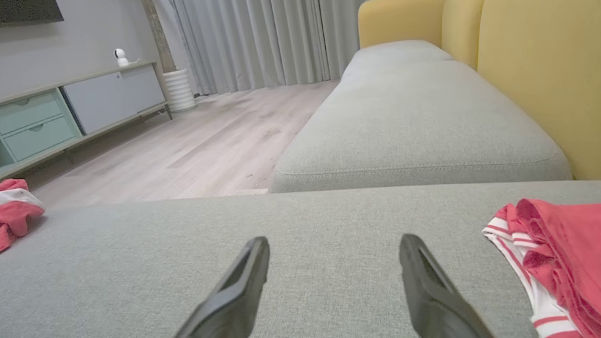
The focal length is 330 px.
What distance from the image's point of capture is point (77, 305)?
30.0 cm

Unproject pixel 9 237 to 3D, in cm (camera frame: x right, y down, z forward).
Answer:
(-41.6, 9.8, 47.8)

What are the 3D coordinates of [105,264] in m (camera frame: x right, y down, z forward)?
(-0.211, 0.103, 0.356)

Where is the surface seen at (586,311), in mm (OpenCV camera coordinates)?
(165, 81, 162)

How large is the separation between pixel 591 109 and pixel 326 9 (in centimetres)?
330.3

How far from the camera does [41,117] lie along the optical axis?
2.04 m

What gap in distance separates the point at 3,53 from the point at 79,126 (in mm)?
609

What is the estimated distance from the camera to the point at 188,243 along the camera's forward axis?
0.36 m

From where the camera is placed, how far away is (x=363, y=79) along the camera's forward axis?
124.0 centimetres

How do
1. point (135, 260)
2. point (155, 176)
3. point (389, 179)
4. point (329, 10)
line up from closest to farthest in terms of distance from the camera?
point (135, 260)
point (389, 179)
point (155, 176)
point (329, 10)

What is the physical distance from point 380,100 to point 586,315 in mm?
747

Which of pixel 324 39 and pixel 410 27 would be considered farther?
pixel 324 39

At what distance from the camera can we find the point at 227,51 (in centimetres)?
391.8

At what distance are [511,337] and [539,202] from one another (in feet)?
0.36

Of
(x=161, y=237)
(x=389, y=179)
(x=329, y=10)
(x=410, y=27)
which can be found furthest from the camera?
(x=329, y=10)

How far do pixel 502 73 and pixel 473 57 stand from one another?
50.0 cm

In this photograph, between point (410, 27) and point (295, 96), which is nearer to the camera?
point (410, 27)

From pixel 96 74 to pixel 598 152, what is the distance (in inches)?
107.47

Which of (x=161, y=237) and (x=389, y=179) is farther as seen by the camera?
(x=389, y=179)

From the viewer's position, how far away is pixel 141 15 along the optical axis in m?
3.40

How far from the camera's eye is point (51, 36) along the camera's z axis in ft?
8.31

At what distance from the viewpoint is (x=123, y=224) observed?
0.45 metres

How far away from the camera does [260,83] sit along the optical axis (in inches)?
155.81
